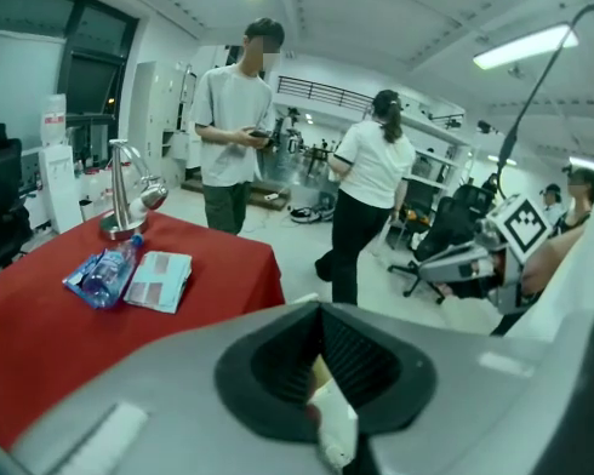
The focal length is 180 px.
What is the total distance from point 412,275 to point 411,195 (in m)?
1.191

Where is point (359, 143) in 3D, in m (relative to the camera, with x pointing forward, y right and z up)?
(0.846, 0.327, 0.495)

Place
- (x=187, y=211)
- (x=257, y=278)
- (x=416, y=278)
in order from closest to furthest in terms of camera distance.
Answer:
1. (x=257, y=278)
2. (x=416, y=278)
3. (x=187, y=211)

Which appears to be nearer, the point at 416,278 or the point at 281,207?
the point at 416,278

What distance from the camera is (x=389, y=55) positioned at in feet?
6.117

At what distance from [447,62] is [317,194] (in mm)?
3113

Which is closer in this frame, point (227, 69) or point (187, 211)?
point (227, 69)

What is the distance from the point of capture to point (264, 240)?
79.20 inches

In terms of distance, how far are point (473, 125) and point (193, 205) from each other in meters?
4.998

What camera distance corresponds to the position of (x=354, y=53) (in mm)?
1981

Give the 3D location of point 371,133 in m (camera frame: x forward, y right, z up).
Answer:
(0.811, 0.388, 0.541)

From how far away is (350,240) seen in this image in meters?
1.093

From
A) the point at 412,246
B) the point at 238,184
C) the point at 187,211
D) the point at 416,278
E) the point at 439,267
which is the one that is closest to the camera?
the point at 439,267

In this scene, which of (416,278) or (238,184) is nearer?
(238,184)

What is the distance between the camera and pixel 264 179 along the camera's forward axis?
3.166 m

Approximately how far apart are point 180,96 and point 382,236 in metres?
3.452

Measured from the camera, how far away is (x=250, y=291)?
385 millimetres

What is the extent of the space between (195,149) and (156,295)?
10.962ft

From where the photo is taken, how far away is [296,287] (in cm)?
149.5

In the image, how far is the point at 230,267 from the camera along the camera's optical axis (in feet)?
1.422

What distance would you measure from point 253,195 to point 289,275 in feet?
5.524

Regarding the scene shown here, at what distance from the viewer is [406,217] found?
2230 mm

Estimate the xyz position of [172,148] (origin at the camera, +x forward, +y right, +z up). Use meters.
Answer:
(2.364, -1.967, 1.311)
